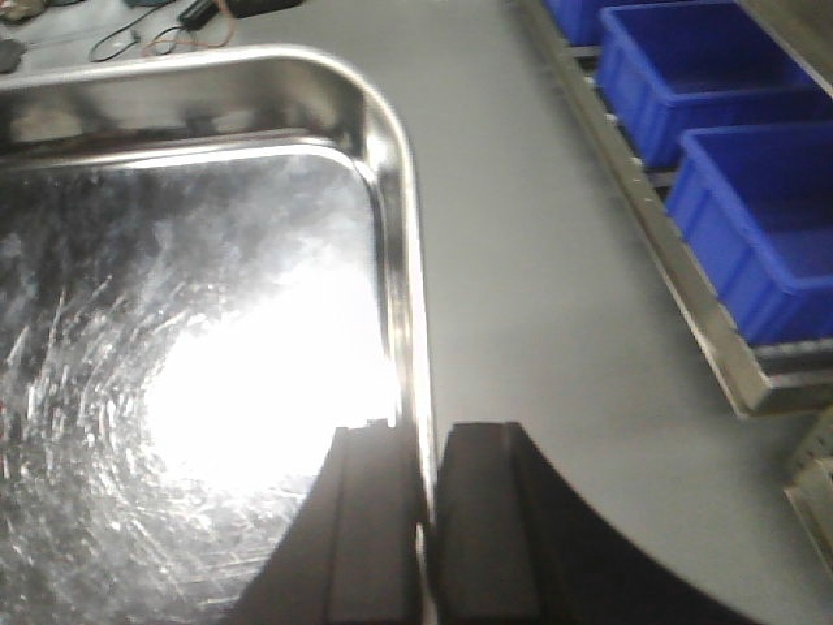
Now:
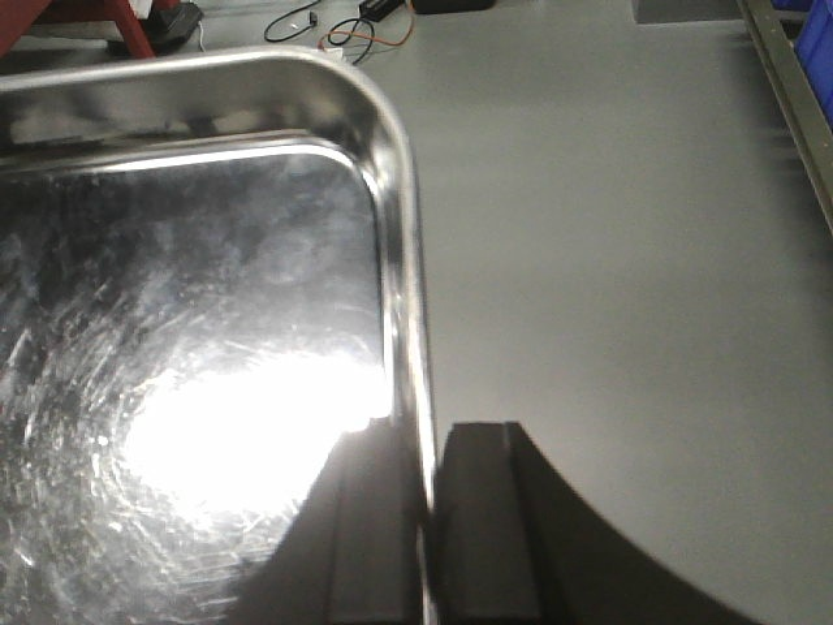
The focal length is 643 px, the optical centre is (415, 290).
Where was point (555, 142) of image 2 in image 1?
hidden
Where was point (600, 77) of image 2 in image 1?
[417, 51]
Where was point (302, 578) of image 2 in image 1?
on the gripper
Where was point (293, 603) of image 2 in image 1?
on the gripper
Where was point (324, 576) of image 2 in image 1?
on the gripper
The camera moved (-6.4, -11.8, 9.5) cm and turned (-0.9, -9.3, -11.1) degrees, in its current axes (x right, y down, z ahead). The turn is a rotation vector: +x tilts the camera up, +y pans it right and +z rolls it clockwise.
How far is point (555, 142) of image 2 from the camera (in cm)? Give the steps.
Match in image 1: hidden, so can't triangulate
Estimated depth: about 183.4 cm
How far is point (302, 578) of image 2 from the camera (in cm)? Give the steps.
Match in image 1: it moves with the camera, so can't triangulate
Estimated depth: about 7.9 cm
